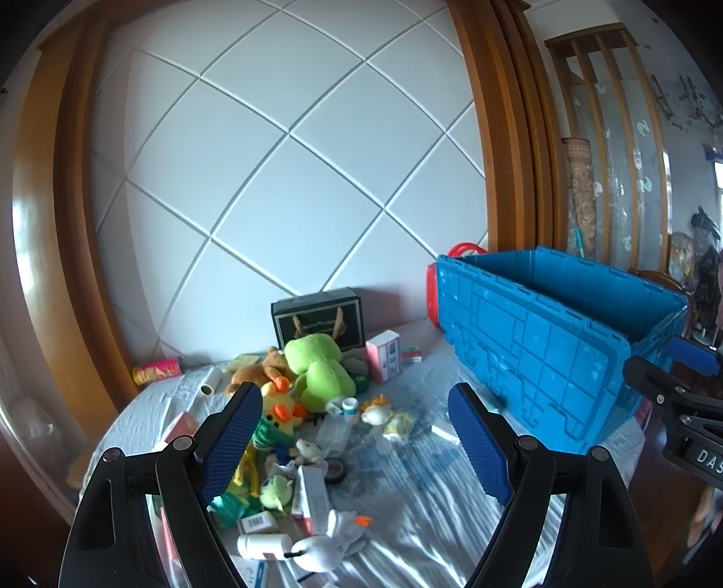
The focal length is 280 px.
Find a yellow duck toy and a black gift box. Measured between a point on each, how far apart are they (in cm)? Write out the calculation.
Yellow duck toy: at (280, 410), depth ≈ 52.2 cm
Black gift box: at (316, 319), depth ≈ 84.9 cm
Gap across the image ≈ 17.4 cm
Depth gap = 84.9 − 52.2 = 32.7 cm
Distance = √(gap across the image² + depth gap²) = √(17.4² + 32.7²) = 37.0 cm
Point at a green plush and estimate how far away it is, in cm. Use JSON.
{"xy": [319, 369], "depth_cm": 63.6}
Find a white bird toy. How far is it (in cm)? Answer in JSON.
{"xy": [332, 541], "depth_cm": 29.4}
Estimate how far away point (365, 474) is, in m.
0.462
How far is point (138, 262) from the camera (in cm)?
73.8
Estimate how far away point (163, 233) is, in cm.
74.2
